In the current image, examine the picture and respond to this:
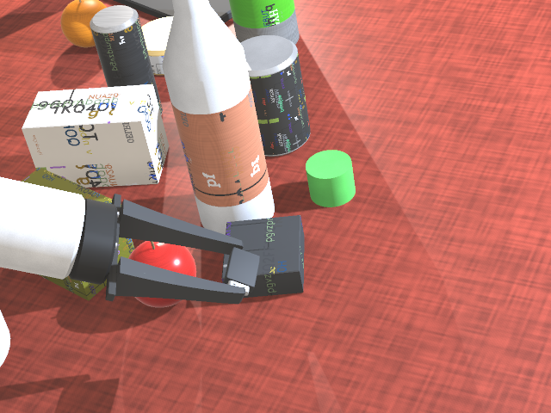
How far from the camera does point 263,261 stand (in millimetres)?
1080

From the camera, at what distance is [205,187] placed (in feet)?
3.684

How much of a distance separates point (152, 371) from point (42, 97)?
36.7cm

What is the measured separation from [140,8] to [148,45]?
0.484 feet

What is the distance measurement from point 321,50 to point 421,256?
0.388 meters

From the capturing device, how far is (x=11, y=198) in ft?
2.894

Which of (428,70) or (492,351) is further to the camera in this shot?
(428,70)

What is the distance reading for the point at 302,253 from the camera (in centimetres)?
110.8

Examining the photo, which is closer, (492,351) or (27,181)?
(492,351)

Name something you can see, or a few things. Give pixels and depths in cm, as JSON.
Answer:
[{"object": "can", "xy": [122, 48], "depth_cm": 125.5}, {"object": "box", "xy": [274, 252], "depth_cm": 108.8}]

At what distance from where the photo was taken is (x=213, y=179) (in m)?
1.111

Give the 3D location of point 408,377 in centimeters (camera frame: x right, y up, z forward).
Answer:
(11.2, -14.4, 98.5)

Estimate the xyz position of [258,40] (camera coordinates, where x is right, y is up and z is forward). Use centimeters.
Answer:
(-1.8, 17.3, 122.2)

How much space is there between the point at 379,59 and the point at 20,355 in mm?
550

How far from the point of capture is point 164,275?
3.005ft

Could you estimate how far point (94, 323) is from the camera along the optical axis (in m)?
1.093

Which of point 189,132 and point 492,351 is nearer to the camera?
point 492,351

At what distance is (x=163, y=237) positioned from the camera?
3.157 feet
